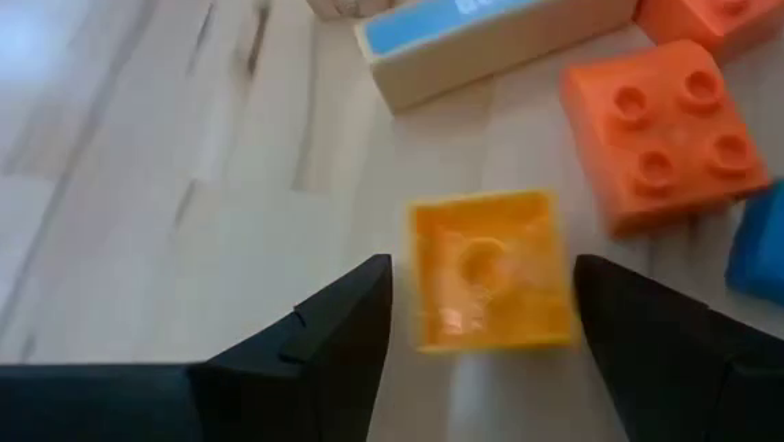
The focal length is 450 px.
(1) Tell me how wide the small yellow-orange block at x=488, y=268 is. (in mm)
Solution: approx. 30mm
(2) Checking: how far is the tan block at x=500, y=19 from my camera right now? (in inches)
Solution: approx. 4in
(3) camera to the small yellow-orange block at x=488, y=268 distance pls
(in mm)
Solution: approx. 91mm
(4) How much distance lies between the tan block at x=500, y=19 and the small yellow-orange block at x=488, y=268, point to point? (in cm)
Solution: approx. 6cm
